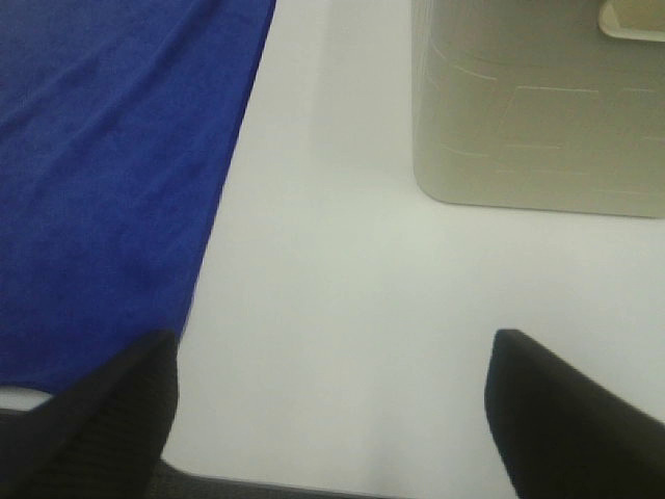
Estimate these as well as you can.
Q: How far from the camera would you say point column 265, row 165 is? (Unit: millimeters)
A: The depth is 434 mm.
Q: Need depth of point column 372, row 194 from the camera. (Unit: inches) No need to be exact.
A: Depth: 17 in.
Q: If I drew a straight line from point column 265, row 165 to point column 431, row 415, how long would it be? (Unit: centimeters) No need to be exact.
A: Roughly 23 cm.
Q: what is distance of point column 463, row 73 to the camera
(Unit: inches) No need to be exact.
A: Its depth is about 12 in.
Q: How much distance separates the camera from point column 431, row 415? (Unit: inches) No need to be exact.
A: The camera is 13 in from point column 431, row 415.
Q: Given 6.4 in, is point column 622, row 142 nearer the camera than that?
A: No
